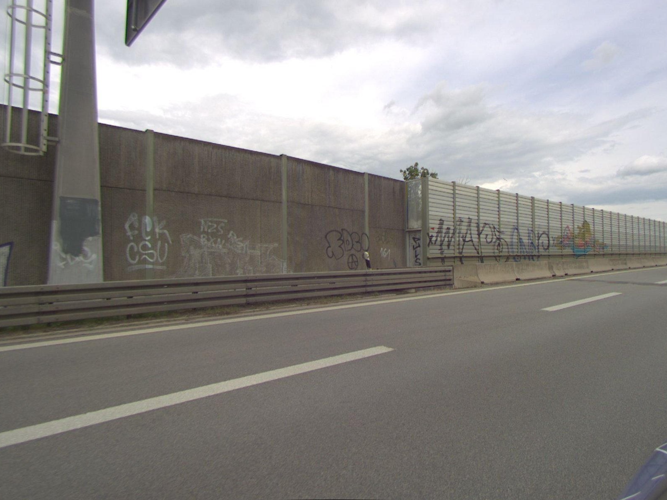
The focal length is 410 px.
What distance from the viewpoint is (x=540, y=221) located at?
2337 cm

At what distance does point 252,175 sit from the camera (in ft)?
39.6

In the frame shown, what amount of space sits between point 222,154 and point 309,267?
14.2 ft

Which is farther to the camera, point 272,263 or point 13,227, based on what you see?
point 272,263

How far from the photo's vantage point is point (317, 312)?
9.57 m

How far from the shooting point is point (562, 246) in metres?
25.4

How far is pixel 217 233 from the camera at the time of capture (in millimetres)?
11289

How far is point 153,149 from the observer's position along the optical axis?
33.7 feet

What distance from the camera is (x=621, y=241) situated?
3330cm

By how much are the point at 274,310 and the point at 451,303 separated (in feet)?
15.5

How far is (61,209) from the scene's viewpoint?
330 inches

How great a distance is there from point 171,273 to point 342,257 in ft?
19.6

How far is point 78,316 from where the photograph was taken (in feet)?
24.7

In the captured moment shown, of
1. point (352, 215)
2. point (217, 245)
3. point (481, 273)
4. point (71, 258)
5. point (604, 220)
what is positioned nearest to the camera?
point (71, 258)

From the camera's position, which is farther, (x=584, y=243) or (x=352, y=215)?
(x=584, y=243)

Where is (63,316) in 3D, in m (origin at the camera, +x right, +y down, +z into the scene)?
(-4.79, 1.13, 7.41)

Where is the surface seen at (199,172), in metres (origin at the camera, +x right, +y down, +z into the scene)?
(-3.56, -1.98, 11.05)

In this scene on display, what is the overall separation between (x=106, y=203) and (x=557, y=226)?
2426cm

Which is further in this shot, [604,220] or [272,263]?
[604,220]

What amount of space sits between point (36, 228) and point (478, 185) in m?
16.8

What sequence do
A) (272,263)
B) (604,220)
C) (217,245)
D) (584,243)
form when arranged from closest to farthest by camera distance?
(217,245) < (272,263) < (584,243) < (604,220)

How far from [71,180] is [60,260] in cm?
159

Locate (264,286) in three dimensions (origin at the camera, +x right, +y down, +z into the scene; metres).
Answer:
(-1.68, 0.85, 10.10)
